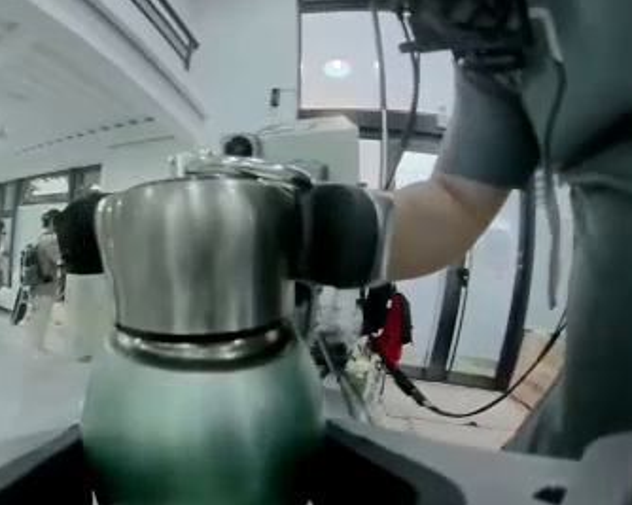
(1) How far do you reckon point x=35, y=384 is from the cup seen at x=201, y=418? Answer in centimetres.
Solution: 49.5
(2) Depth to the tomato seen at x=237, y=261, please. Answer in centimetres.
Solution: Not found.
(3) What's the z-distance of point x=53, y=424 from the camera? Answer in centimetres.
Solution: 21.9
